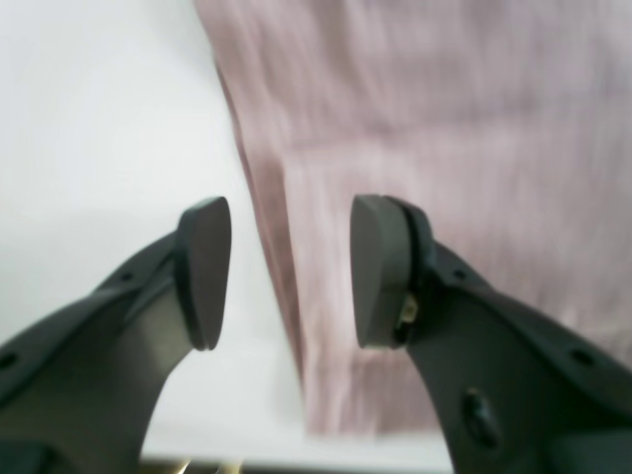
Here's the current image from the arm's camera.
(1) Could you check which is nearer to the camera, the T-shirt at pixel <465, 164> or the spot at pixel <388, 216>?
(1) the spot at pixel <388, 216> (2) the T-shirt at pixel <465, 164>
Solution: (1) the spot at pixel <388, 216>
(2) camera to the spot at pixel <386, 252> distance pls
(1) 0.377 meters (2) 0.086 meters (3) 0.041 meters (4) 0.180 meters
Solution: (2) 0.086 meters
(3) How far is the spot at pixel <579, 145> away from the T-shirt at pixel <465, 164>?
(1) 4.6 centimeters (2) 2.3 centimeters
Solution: (1) 4.6 centimeters
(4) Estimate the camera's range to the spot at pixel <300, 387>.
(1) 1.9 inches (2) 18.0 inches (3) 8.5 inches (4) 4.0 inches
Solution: (3) 8.5 inches
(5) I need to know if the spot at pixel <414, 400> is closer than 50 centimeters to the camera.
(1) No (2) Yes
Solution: (2) Yes
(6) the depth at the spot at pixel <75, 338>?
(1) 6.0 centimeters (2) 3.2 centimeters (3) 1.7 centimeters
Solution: (1) 6.0 centimeters
